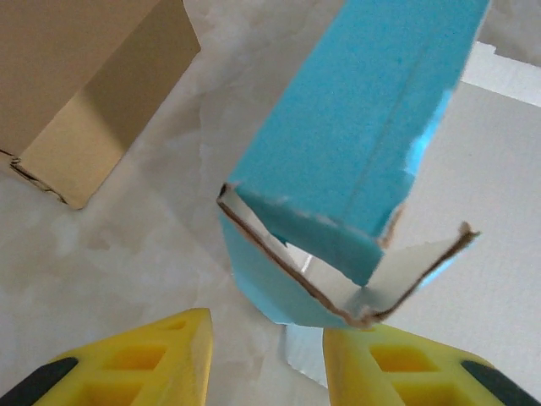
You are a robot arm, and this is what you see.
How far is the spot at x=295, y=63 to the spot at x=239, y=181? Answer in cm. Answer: 22 cm.
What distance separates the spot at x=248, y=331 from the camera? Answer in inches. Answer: 7 in.
